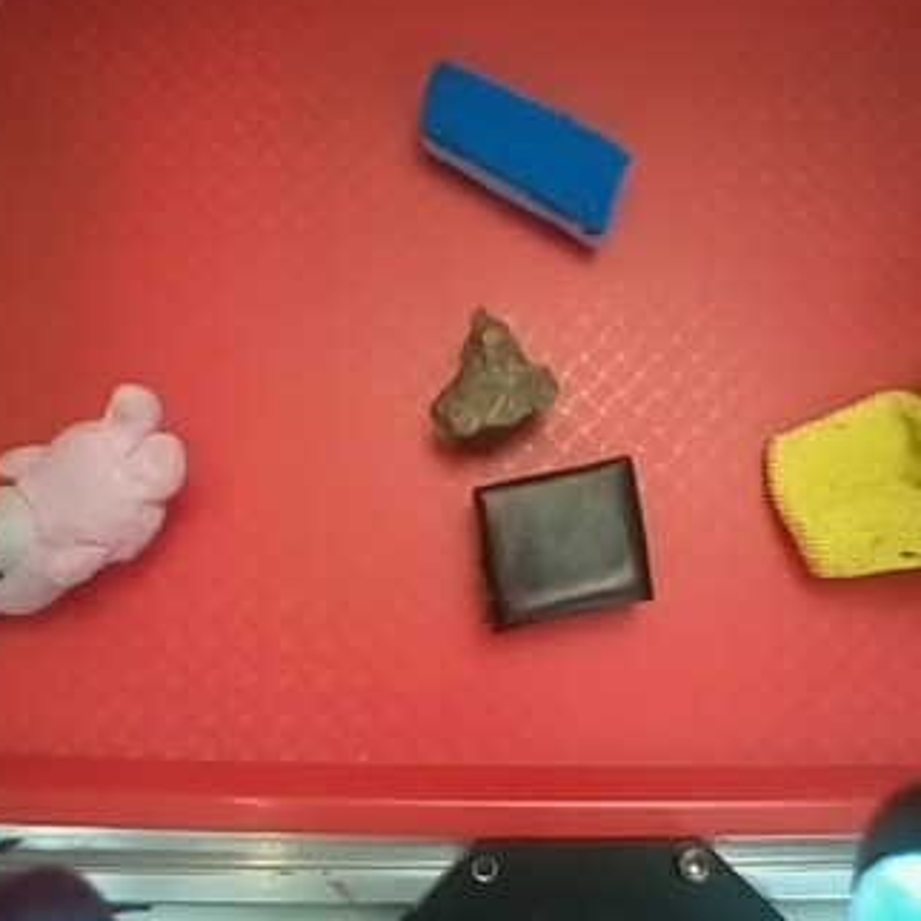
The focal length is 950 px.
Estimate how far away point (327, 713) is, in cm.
30.0
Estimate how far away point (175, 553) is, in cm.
30.4
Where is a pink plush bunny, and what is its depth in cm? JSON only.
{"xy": [41, 519], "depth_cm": 28.0}
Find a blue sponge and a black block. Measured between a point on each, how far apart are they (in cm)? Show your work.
Blue sponge: pixel (524, 147), depth ≈ 30.8 cm
Black block: pixel (562, 539), depth ≈ 28.8 cm
Difference across the image ≈ 13.0 cm
Depth difference = 30.8 - 28.8 = 2.0 cm
Distance = √(difference across the image² + depth difference²) = √(13.0² + 2.0²) = 13.2 cm
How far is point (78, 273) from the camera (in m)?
0.314
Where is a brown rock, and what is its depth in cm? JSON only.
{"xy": [493, 381], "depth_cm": 29.5}
